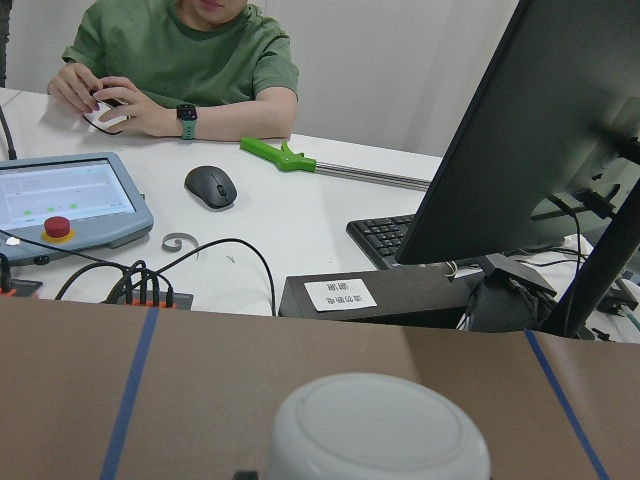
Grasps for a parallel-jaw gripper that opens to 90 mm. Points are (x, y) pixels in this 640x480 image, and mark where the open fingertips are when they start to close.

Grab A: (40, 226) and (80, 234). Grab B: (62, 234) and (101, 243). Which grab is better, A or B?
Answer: A

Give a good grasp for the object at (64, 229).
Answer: [[37, 229], [80, 232]]

